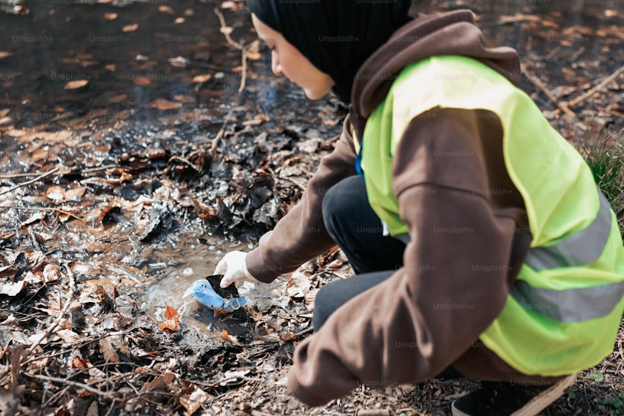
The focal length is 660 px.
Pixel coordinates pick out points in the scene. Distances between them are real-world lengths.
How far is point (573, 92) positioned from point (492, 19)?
4.54 ft

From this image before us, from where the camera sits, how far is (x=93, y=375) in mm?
2202

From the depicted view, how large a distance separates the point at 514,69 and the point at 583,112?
3045 millimetres

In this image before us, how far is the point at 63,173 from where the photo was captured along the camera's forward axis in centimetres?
336

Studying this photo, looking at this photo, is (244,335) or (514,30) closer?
(244,335)

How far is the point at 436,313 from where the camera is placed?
144cm

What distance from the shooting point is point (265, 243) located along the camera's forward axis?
7.78 feet

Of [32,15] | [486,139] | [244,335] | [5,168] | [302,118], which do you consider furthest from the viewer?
[32,15]

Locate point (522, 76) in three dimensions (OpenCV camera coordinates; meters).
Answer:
(1.55, -0.97, 4.87)

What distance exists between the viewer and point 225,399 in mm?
2188

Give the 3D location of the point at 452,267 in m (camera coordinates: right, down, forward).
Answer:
(0.30, 0.13, 1.42)

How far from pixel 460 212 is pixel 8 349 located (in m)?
1.64

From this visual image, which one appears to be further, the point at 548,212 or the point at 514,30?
the point at 514,30

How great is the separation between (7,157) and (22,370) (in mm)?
1800

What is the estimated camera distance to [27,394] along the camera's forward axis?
2070 millimetres

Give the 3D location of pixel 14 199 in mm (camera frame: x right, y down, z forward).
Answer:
(-1452, -39, 3189)

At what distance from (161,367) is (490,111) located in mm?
1477

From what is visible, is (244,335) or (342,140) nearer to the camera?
(342,140)

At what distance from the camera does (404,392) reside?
2200mm

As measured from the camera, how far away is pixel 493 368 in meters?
1.74

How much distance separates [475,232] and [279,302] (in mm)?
1432

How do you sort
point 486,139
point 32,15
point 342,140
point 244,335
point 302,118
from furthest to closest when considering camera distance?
1. point 32,15
2. point 302,118
3. point 244,335
4. point 342,140
5. point 486,139

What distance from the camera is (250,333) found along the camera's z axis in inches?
100
